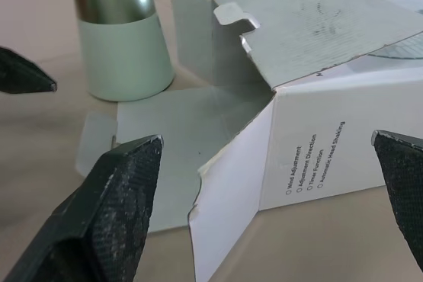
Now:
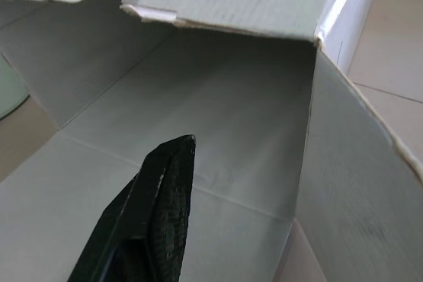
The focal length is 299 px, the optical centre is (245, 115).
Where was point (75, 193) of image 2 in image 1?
[199, 156]
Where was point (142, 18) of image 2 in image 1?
moved
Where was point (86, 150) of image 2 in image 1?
[207, 130]
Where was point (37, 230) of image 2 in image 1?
[172, 171]
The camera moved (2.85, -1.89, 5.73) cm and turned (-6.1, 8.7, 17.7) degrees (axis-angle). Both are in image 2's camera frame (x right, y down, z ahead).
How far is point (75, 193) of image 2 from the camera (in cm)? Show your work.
In image 1: (199, 156)
Lens distortion: small
With the camera's turn undone = (199, 156) rotated by (6.1, -8.7, -17.7) degrees = (163, 144)
Parallax in x = 163 - 75 = 88 px
Pixels from centre = 163 - 245 = -82 px
Depth = (focal length × move right - pixels from centre × move ahead) / parallax = (299 × 2.85 - (-82) × 5.73) / 88 = (852.15 - (-469.86)) / 88 = 1322.01 / 88 = 15.0 cm
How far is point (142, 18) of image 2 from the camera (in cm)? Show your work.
In image 1: it moved, so can't triangulate
Depth by eye ≈ 7.8 cm
